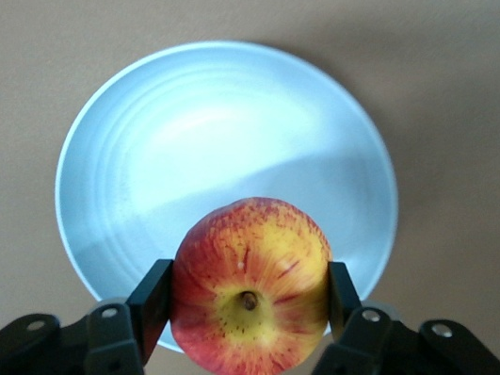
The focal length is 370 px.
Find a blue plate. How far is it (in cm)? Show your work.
Pixel: (204, 125)
Endpoints: (57, 172), (391, 168)
Size in the image = √((391 − 57)² + (172 − 168)²) = 334 px
Physical size ≈ 18.8 cm
Depth = focal length × physical size / size in the image = 370 × 18.8 / 334 = 20.8 cm
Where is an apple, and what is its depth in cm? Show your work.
Pixel: (250, 308)
Endpoints: (172, 282), (327, 290)
Size in the image = √((327 − 172)² + (290 − 282)²) = 155 px
Physical size ≈ 6.0 cm
Depth = focal length × physical size / size in the image = 370 × 6.0 / 155 = 14.3 cm
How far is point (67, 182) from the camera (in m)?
0.21
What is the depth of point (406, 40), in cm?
21.0
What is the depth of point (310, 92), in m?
0.20
